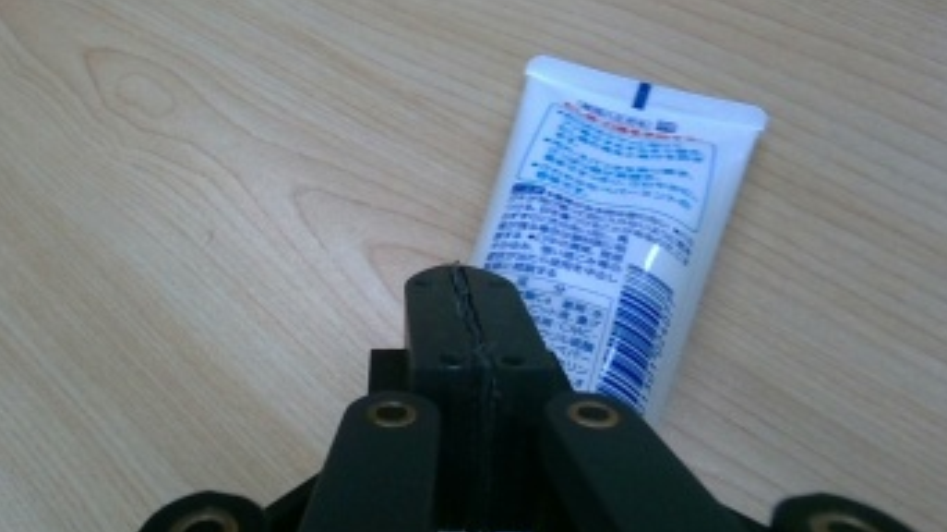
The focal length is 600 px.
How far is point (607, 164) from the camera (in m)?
0.14
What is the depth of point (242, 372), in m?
0.15
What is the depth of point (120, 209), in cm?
17.1
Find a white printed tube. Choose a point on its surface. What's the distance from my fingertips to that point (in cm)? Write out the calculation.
Where the fingertips would meet: at (450, 323), depth ~ 11.2 cm
White printed tube: at (629, 148), depth ~ 14.3 cm
Forward = object depth - fingertip depth = 14.3 - 11.2 = 3.1 cm
Right of the fingertips ~ 4.5 cm
Down from the fingertips ~ -3.9 cm
Distance = sqrt(forward**2 + right**2 + down**2) = sqrt(3.1**2 + 4.5**2 + (-3.9)**2) = 6.7 cm
